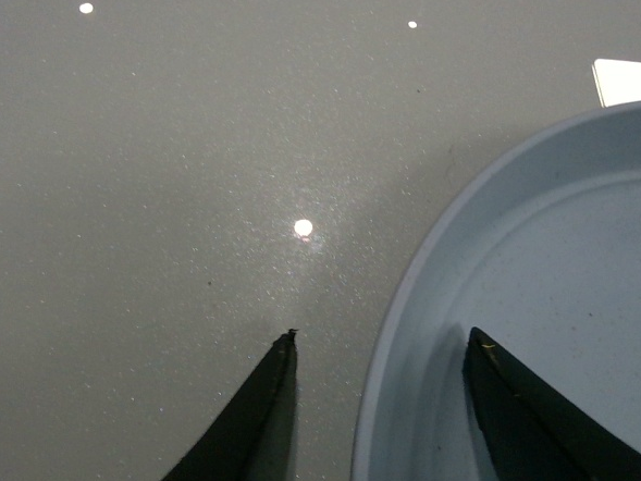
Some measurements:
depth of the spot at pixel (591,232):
11.9cm
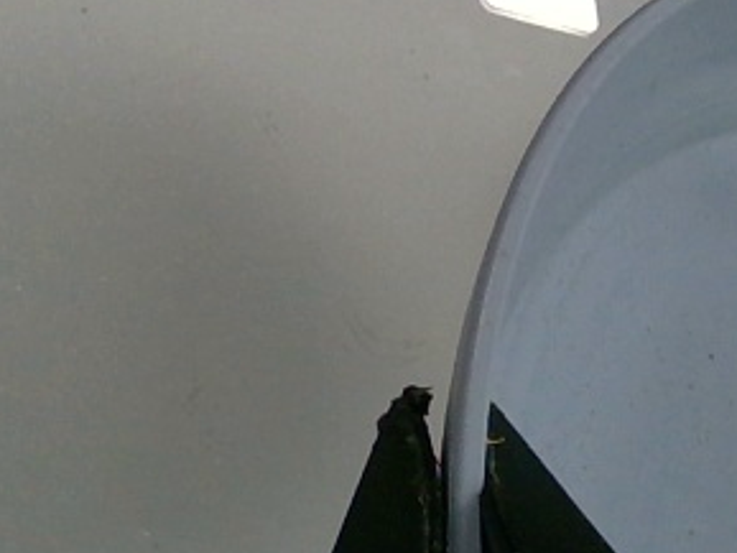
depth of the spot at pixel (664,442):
12.9cm
